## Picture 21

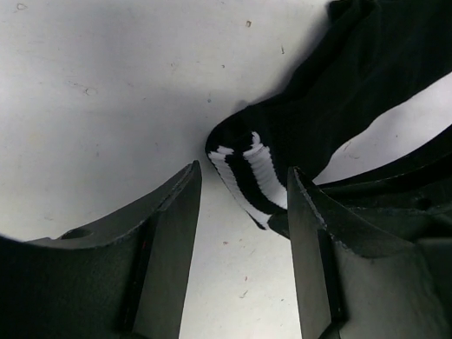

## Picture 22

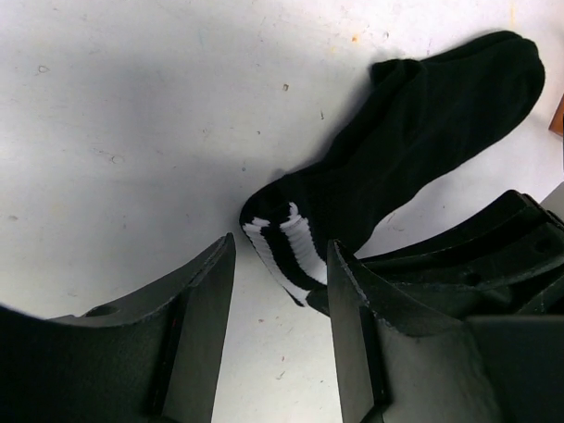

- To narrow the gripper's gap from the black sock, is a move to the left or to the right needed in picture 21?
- Right
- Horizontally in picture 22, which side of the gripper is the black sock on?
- Right
